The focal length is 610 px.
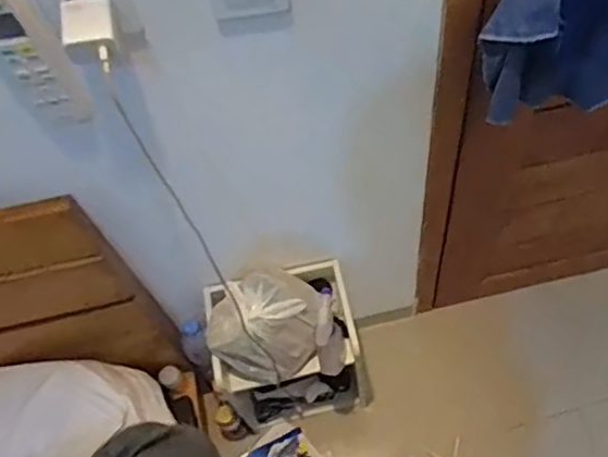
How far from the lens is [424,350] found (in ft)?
4.939

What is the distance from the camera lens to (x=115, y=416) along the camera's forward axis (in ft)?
3.580

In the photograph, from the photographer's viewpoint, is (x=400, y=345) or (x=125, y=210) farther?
(x=400, y=345)

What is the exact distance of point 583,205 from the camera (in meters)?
1.258

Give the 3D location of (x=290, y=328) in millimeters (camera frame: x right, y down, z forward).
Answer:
(-20, 183, 1130)

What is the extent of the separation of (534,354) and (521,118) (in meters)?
0.700

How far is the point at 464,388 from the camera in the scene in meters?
1.442

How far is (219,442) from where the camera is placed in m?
1.475

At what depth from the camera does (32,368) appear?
1147 mm

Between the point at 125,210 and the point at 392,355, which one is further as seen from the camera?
the point at 392,355

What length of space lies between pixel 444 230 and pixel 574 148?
0.974 feet

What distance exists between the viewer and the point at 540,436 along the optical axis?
4.398 feet

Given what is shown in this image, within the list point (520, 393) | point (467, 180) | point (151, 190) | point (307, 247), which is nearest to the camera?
point (151, 190)

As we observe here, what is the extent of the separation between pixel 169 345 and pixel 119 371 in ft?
0.342

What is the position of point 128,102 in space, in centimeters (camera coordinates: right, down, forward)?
(-19.7, -14.4, 78.0)

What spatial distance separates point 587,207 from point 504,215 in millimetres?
204

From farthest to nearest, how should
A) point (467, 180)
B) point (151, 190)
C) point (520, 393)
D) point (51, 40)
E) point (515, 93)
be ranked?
1. point (520, 393)
2. point (467, 180)
3. point (151, 190)
4. point (515, 93)
5. point (51, 40)

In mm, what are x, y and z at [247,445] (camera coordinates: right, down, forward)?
(-131, 522, 1483)

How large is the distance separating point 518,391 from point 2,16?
4.062ft

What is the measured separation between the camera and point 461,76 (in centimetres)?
83.9

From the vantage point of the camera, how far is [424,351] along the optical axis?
59.25 inches

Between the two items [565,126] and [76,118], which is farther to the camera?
[565,126]

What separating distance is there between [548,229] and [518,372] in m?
0.365
